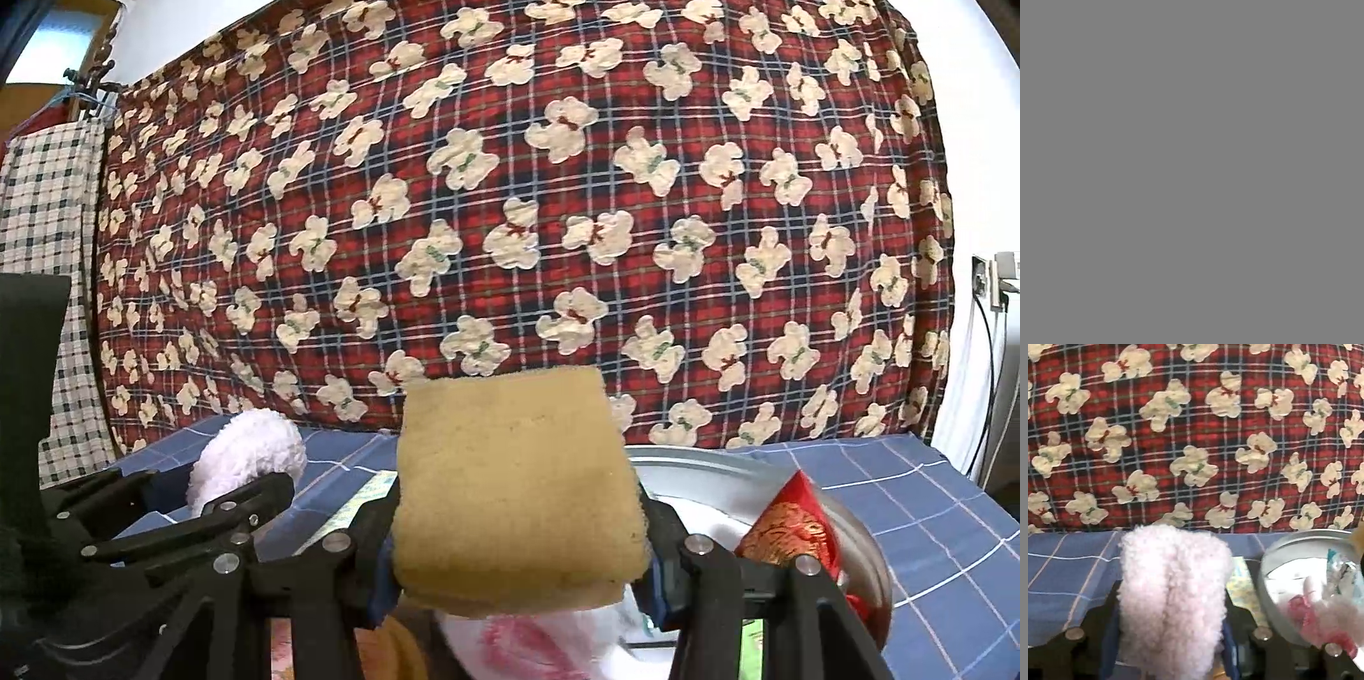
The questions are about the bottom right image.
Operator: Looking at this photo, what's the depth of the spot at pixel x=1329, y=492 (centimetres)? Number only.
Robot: 46.2
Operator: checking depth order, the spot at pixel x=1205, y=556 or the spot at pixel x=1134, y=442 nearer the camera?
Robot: spot at pixel x=1205, y=556
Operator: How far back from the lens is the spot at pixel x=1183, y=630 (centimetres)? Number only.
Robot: 8.3
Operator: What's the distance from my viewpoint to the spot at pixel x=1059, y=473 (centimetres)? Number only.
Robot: 36.2
